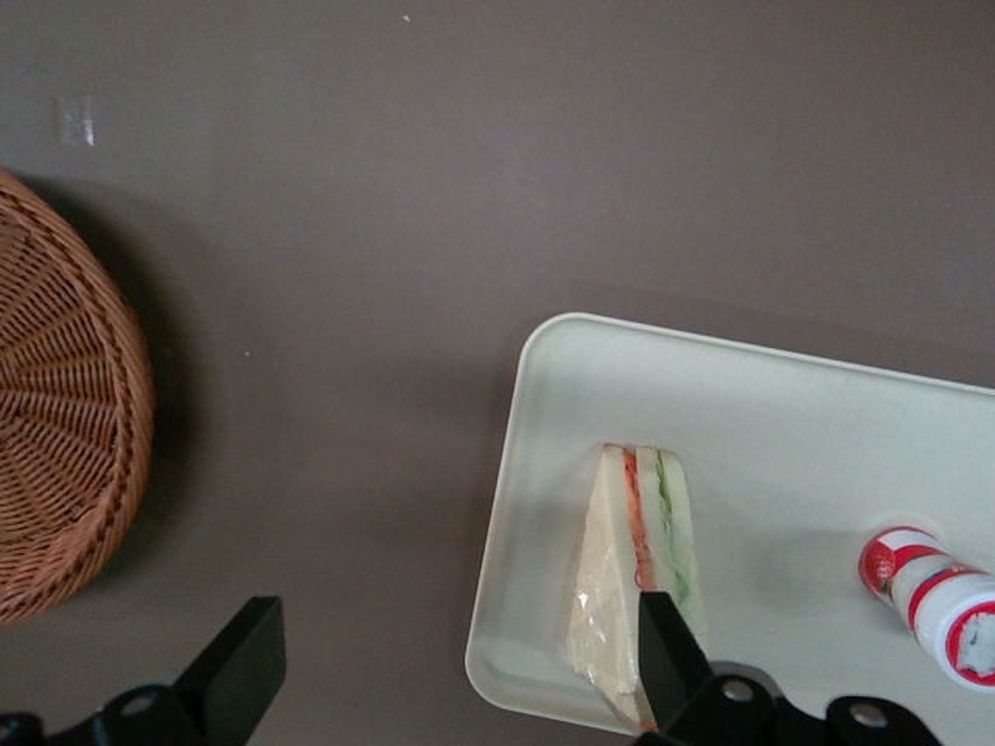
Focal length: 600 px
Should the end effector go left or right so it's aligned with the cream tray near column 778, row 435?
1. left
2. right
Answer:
2. right
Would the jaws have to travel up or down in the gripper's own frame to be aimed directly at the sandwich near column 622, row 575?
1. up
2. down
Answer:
2. down
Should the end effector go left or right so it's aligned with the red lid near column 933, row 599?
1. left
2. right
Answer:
2. right
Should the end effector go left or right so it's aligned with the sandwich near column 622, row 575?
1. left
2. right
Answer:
2. right
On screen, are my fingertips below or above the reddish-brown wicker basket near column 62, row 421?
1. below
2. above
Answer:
1. below
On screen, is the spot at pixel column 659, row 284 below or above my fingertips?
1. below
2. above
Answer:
2. above
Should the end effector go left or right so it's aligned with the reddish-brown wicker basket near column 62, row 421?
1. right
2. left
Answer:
2. left
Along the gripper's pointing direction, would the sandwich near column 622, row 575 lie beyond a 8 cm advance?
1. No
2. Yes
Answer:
2. Yes
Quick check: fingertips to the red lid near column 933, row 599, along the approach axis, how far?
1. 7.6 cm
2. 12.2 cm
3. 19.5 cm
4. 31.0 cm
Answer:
2. 12.2 cm
